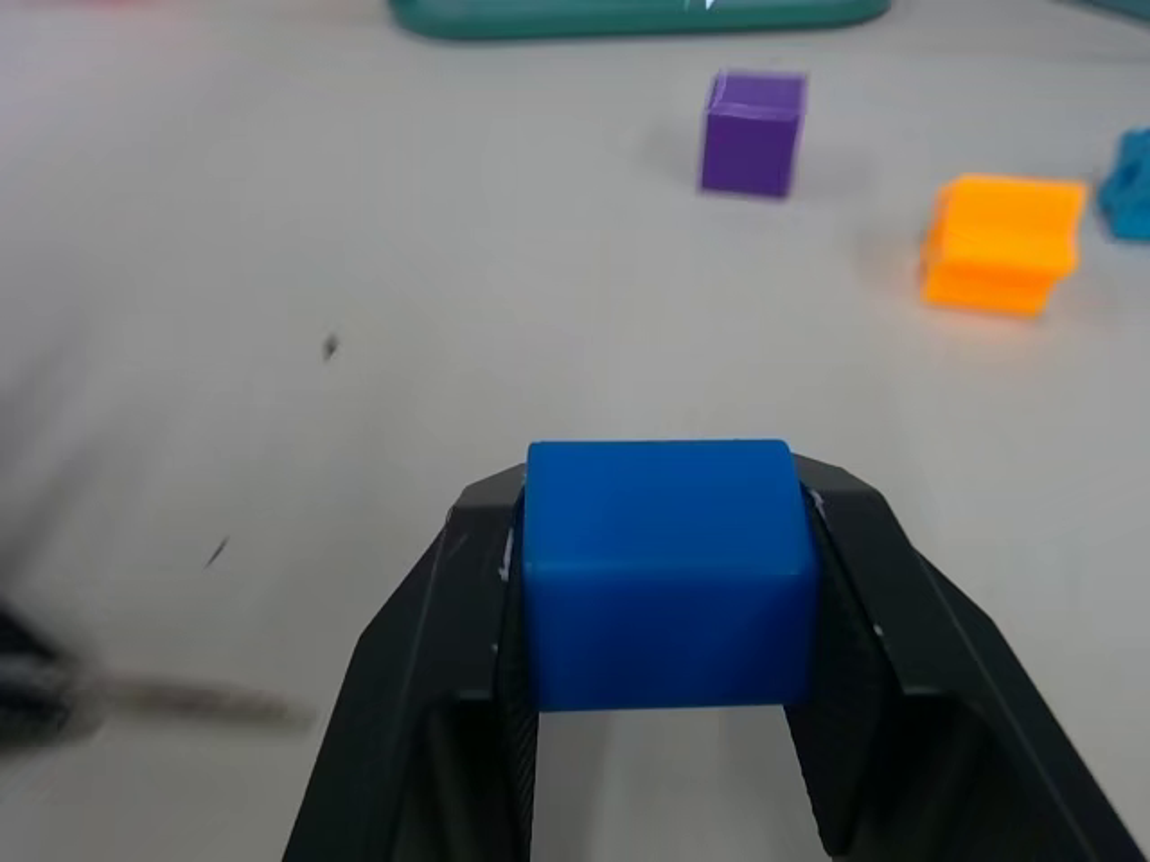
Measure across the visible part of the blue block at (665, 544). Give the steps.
Actual span: about 2.9 cm
Edge pixels: (662, 442), (670, 706)
Apparent span = sqrt((670 - 662)^2 + (706 - 442)^2) = 264 px
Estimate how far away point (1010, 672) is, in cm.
6.1
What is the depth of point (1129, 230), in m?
0.221
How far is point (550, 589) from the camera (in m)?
0.070
